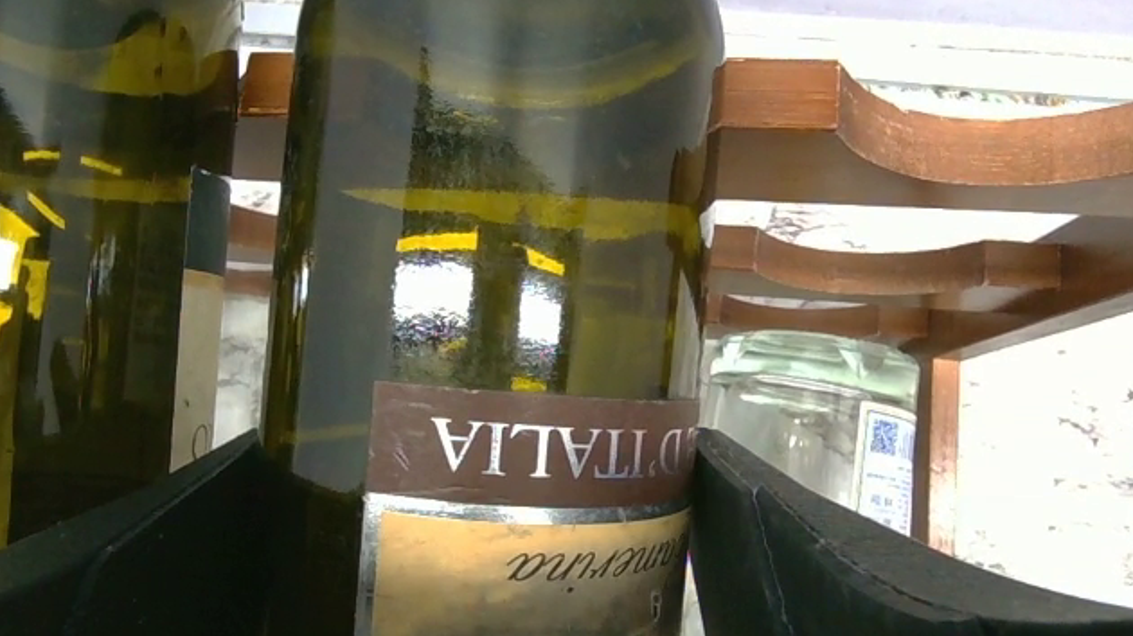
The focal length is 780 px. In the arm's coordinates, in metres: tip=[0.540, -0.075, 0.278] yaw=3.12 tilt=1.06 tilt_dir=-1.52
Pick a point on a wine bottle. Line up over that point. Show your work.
Wine bottle: at (486, 338)
Going straight down, the gripper lands at: (480, 445)
Offset right in the image ≈ 0.009 m
Offset up in the image ≈ 0.011 m
Image right, in the arm's axes = (cos(yaw), sin(yaw)) = (cos(3.12), sin(3.12)) = (-1.000, 0.022)
Image up, in the arm's axes = (-sin(yaw), cos(yaw)) = (-0.022, -1.000)
Move = offset right · image right + offset up · image up = 0.009 · (-1.000, 0.022) + 0.011 · (-0.022, -1.000) = (-0.009, -0.011) m
Target = tip + move = (0.540, -0.075) + (-0.009, -0.011) = (0.531, -0.086) m
Length of the move = √((-0.009)² + (-0.011)²) = 0.014 m
Lined up to begin with (within 0.02 m)? 0.014 < 0.02, so yes
